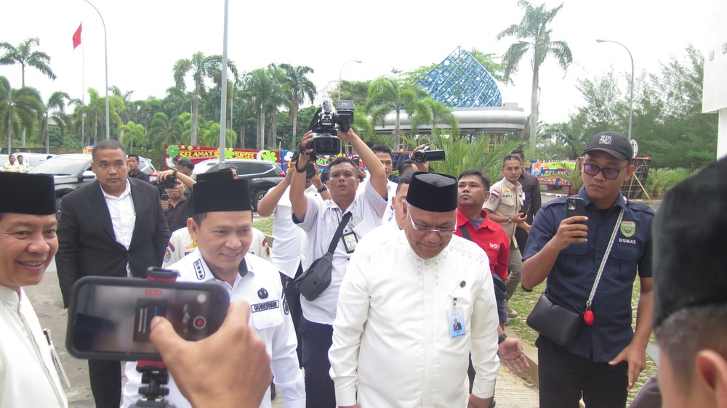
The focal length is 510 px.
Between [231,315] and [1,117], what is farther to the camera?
[1,117]

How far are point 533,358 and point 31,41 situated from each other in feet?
155

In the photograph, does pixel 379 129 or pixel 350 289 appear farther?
pixel 379 129

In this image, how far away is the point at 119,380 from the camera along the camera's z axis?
3.59m

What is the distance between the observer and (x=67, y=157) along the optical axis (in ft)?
46.4

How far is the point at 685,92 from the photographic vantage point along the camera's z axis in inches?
1265

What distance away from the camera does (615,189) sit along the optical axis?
2.79 m

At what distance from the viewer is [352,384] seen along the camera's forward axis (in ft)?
7.95

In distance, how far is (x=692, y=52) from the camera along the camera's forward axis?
101ft

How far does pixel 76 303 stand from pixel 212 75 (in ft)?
109

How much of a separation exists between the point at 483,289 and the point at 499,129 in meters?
41.2

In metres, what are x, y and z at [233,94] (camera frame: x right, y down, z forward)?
(-10.02, -8.45, 39.44)

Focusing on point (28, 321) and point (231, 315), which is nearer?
point (231, 315)

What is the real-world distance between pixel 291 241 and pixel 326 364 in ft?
5.46

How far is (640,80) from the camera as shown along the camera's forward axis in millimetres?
36281

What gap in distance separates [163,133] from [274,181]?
40.1 meters

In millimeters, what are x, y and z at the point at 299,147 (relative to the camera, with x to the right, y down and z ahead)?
(-475, -416, 3768)

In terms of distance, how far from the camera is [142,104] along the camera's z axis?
6512cm

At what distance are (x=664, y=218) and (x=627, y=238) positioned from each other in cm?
218

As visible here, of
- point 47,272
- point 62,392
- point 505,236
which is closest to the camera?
point 62,392

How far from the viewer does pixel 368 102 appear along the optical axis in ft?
103

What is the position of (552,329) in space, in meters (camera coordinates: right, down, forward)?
(1.03, 0.68, 2.77)

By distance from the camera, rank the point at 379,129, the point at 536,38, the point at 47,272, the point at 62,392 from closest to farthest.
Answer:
the point at 62,392 < the point at 47,272 < the point at 536,38 < the point at 379,129
